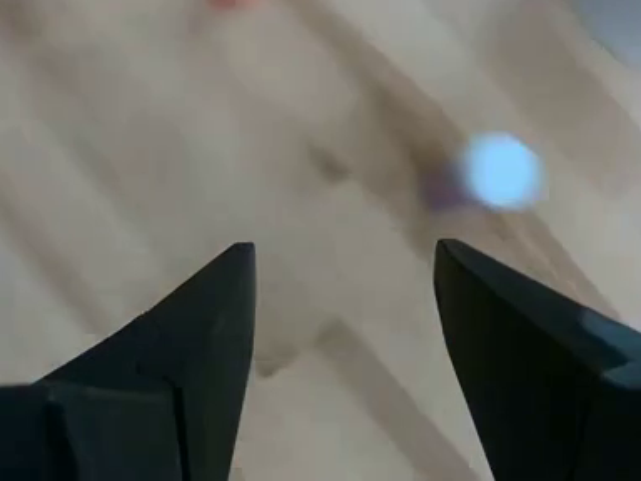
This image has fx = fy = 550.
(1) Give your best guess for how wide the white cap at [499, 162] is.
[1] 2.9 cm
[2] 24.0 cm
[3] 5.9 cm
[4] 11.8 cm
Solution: [1] 2.9 cm
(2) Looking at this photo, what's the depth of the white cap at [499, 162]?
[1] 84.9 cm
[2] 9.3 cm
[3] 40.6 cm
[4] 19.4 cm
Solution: [4] 19.4 cm
